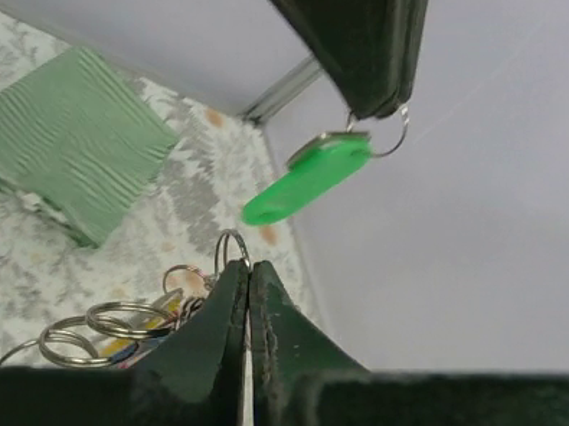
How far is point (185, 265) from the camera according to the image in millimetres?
692

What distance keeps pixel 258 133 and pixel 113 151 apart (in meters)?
0.380

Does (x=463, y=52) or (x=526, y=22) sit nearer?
(x=526, y=22)

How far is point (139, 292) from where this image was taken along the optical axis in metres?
0.618

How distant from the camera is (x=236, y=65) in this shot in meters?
0.961

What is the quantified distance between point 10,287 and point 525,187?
0.613m

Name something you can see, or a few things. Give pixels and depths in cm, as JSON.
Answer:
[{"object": "green key", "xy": [310, 179], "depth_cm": 16.5}]

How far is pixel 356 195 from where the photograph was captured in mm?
903

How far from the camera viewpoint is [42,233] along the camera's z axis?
55.8 centimetres

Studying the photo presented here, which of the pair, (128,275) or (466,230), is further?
(466,230)

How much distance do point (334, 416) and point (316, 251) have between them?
90.1cm

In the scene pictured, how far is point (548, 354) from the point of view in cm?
67.9

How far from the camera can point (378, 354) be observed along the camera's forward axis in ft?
2.699

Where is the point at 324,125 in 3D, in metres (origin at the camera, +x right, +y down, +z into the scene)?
(0.068, -0.151, 0.979)

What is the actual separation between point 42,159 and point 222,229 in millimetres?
283

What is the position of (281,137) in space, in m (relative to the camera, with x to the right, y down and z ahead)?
(-0.007, -0.140, 1.041)

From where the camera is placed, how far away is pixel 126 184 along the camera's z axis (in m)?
0.662
